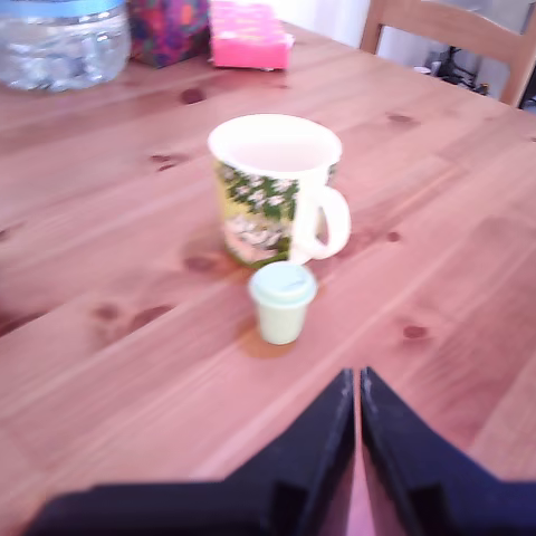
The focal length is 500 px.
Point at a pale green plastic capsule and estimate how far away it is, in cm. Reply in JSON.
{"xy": [280, 302], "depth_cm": 27.0}
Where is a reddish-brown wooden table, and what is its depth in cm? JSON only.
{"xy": [511, 278], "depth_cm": 37.1}
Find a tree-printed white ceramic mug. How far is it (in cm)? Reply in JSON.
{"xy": [274, 189], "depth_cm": 29.9}
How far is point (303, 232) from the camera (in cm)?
33.0
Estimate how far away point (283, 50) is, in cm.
60.9
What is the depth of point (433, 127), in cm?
55.9
